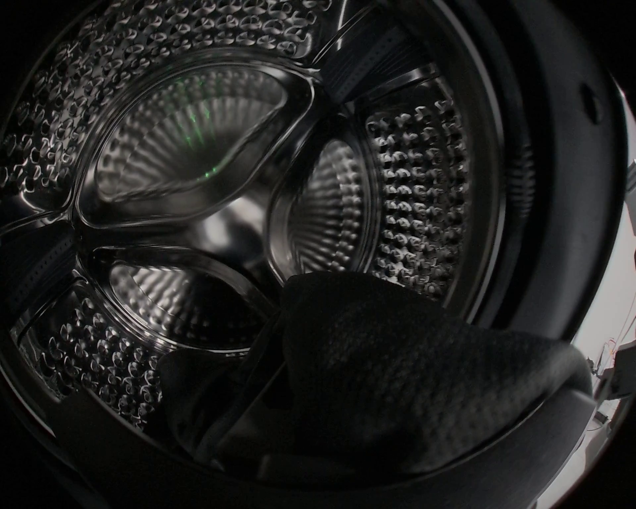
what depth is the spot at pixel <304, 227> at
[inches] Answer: 10.1 inches
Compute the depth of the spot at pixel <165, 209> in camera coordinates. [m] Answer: 0.163 metres
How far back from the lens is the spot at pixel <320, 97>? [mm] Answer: 203 millimetres
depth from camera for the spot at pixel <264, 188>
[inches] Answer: 7.9 inches
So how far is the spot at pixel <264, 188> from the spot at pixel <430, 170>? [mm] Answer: 226 millimetres
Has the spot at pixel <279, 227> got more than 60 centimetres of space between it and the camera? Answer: No
